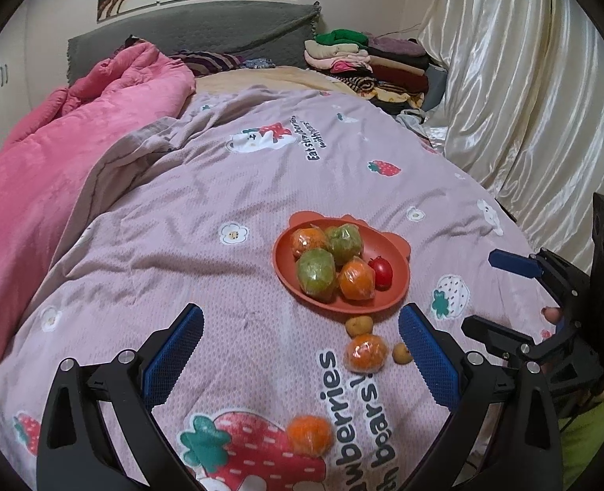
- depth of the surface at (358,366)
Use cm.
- 19.2 cm or so.
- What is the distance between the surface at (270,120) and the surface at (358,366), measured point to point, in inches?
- That's roughly 22.8 in.
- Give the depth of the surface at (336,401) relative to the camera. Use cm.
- Estimated at 18.1 cm.
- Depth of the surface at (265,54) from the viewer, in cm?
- 143.0 cm, roughly.
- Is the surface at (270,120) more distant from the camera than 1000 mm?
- no
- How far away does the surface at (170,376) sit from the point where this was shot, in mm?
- Roughly 71 mm from the viewpoint.
